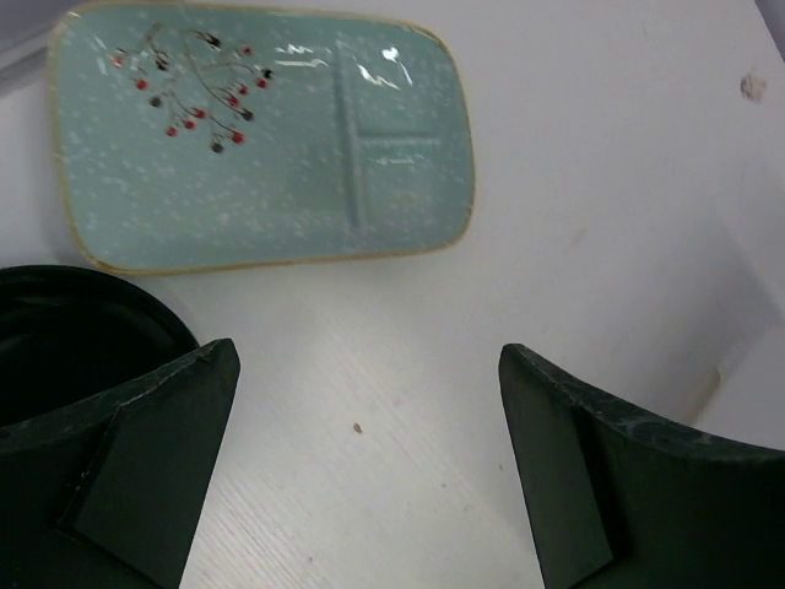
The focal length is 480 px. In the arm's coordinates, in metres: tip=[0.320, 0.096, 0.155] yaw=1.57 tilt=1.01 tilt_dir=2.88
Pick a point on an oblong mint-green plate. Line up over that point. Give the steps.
Oblong mint-green plate: pixel (264, 135)
Spot straight below the gripper: (284, 343)
Offset right in the picture ~ -0.015 m
Offset up in the picture ~ 0.117 m
Picture right, in the arm's axes = (cos(yaw), sin(yaw)) = (cos(1.57), sin(1.57)) = (0.001, 1.000)
Picture up, in the arm's axes = (-sin(yaw), cos(yaw)) = (-1.000, 0.001)
Move = offset right * picture right + offset up * picture up = -0.015 * (0.001, 1.000) + 0.117 * (-1.000, 0.001) = (-0.117, -0.015) m
New position = tip + move = (0.320, 0.096) + (-0.117, -0.015) = (0.203, 0.081) m
Distance to move = sqrt((-0.117)**2 + (-0.015)**2) = 0.118 m
Lined up to begin with (within 0.02 m)? 0.118 >= 0.02, so no
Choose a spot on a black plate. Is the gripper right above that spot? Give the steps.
Black plate: pixel (74, 331)
Spot straight below the gripper: (284, 343)
Offset right in the picture ~ -0.105 m
Offset up in the picture ~ 0.006 m
Picture right, in the arm's axes = (cos(yaw), sin(yaw)) = (cos(1.57), sin(1.57)) = (0.001, 1.000)
Picture up, in the arm's axes = (-sin(yaw), cos(yaw)) = (-1.000, 0.001)
Move = offset right * picture right + offset up * picture up = -0.105 * (0.001, 1.000) + 0.006 * (-1.000, 0.001) = (-0.006, -0.105) m
New position = tip + move = (0.320, 0.096) + (-0.006, -0.105) = (0.314, -0.009) m
Distance to move = sqrt((-0.006)**2 + (-0.105)**2) = 0.105 m
Lined up (within 0.02 m)? 0.105 >= 0.02, so no
